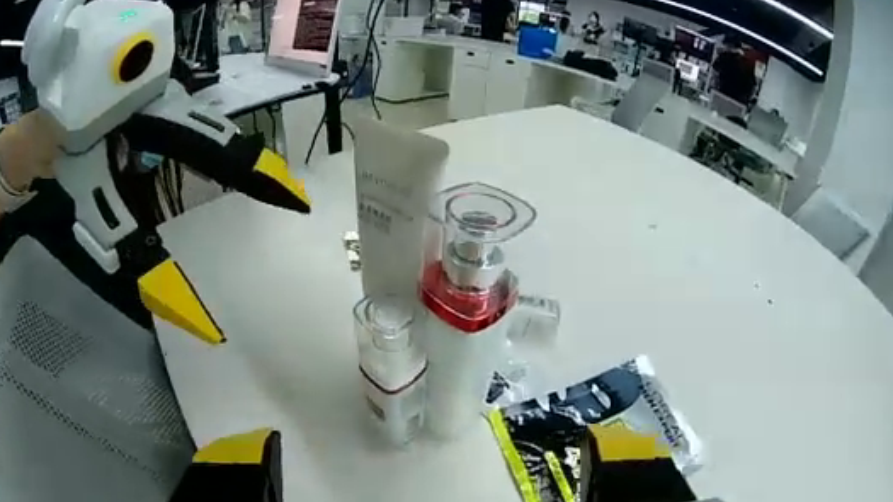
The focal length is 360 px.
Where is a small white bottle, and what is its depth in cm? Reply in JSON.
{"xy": [390, 351], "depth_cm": 15.6}
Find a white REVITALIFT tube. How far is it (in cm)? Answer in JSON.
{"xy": [397, 162], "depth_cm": 15.1}
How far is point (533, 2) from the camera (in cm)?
412.0
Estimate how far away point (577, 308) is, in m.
0.33
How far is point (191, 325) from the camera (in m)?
0.13
